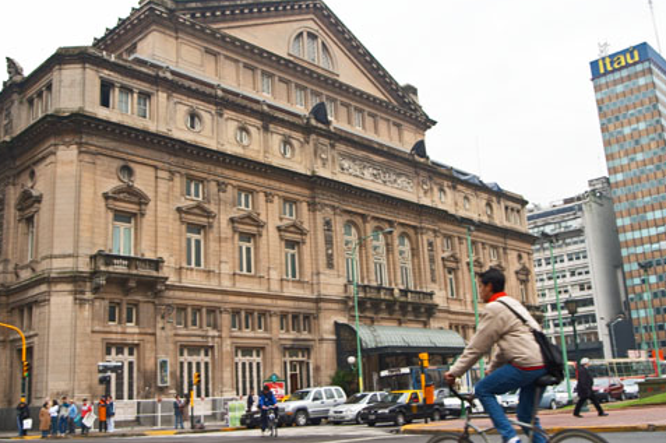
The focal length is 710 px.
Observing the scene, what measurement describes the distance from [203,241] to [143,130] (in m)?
7.13

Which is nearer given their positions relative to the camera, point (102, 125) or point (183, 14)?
point (102, 125)

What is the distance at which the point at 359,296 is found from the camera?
1876 inches

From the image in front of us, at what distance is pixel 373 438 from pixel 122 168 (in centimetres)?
2354

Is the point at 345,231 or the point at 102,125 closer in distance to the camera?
the point at 102,125

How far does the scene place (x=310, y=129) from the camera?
159 ft

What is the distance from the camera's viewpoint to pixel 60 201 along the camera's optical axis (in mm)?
35594

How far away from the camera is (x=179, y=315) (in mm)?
38481

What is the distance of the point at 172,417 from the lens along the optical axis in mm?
36002

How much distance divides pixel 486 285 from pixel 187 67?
39777mm

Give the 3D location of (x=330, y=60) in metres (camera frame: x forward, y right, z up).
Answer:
(55.21, -0.22, 12.44)

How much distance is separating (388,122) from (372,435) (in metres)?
40.0

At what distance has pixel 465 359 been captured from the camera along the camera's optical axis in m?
7.10

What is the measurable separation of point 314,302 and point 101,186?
1570 cm

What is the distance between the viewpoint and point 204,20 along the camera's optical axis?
4610 cm

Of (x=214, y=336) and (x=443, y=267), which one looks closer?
(x=214, y=336)

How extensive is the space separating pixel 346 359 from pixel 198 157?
15638 millimetres

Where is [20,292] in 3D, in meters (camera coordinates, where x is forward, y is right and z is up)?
(37.10, -16.50, -3.76)

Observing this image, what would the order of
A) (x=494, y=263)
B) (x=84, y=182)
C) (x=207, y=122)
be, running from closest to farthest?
(x=84, y=182)
(x=207, y=122)
(x=494, y=263)

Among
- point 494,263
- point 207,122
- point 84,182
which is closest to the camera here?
point 84,182

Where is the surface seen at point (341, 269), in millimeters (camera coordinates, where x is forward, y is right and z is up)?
(48058, 559, -3202)

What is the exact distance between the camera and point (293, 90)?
51406 millimetres

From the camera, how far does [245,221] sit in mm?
42959
